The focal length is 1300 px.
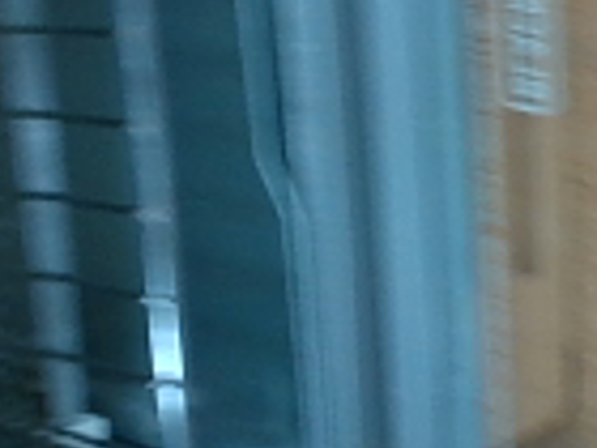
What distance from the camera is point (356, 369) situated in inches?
12.17

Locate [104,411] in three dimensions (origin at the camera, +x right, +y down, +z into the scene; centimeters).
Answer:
(-5.6, 5.5, 39.5)

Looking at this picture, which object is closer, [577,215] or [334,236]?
[334,236]

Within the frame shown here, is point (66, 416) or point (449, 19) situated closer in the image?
point (449, 19)

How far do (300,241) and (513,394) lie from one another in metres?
0.08

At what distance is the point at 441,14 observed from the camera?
292 millimetres

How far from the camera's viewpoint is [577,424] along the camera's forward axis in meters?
0.36

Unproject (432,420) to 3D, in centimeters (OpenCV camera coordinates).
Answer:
(3.2, 4.7, 31.0)

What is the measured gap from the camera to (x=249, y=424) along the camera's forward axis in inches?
14.08

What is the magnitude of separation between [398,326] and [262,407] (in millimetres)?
61

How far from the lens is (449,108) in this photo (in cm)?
29.5

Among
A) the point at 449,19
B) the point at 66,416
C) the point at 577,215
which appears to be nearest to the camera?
the point at 449,19

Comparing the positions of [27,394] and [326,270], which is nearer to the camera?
[326,270]

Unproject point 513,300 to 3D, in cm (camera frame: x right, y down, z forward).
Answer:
(5.7, 2.1, 34.2)

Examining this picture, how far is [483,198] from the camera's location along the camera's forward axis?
29.6 cm

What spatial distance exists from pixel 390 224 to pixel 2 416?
0.17 metres

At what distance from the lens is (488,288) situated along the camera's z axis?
0.30m

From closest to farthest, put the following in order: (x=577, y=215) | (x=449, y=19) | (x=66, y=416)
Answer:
1. (x=449, y=19)
2. (x=577, y=215)
3. (x=66, y=416)

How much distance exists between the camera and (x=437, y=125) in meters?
0.30

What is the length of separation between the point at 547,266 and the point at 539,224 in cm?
1.3

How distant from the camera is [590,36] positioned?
0.34 m
